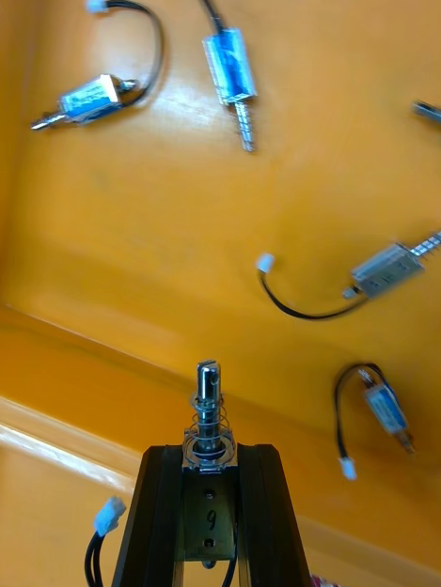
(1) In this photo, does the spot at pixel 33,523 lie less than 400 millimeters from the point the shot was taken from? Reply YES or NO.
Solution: YES
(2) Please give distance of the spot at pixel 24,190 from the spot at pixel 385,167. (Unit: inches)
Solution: About 7.8 inches.
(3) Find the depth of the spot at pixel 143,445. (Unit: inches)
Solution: Close to 7.1 inches.
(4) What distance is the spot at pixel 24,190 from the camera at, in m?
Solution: It's roughly 0.211 meters from the lens.
